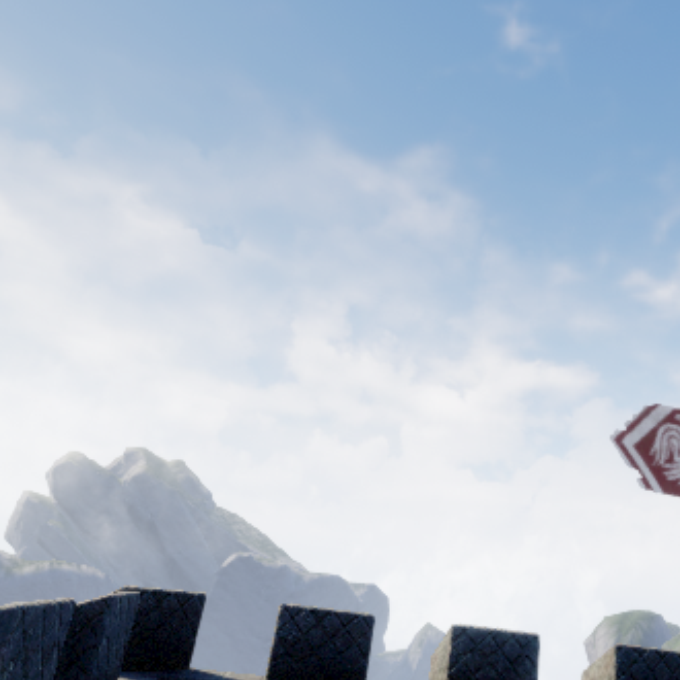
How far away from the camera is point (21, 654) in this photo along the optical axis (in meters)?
4.87

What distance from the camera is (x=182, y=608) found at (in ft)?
32.1

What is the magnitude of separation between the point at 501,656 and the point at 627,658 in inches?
78.0

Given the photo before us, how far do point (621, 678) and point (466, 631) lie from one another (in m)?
2.47

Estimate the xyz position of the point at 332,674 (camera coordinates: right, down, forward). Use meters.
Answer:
(0.02, 4.67, 9.42)

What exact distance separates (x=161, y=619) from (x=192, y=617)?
1.62 ft

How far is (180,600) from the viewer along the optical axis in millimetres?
9756

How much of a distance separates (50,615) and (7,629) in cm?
72

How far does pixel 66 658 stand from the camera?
681 centimetres

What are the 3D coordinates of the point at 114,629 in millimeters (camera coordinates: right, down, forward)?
(-2178, 2972, 7289)

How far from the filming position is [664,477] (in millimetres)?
9682

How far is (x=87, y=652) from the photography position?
269 inches

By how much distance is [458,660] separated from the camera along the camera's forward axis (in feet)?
31.2

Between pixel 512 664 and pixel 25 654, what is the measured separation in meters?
7.04

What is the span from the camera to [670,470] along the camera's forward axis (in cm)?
972

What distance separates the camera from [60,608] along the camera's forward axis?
5468mm

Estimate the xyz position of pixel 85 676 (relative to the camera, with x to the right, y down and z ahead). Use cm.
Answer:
(-227, 317, 677)
